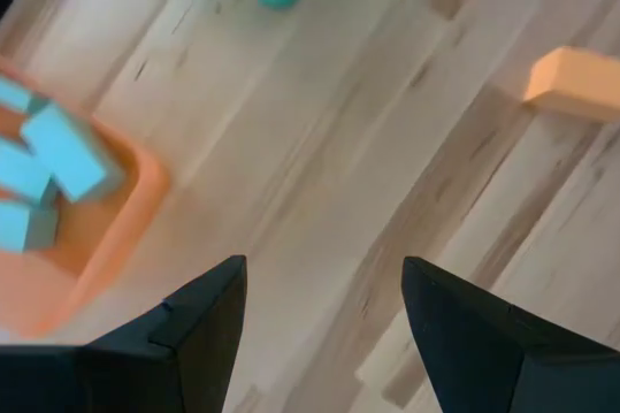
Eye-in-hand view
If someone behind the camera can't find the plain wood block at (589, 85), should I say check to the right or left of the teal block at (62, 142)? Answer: right
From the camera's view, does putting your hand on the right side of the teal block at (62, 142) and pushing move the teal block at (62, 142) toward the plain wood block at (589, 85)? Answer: no
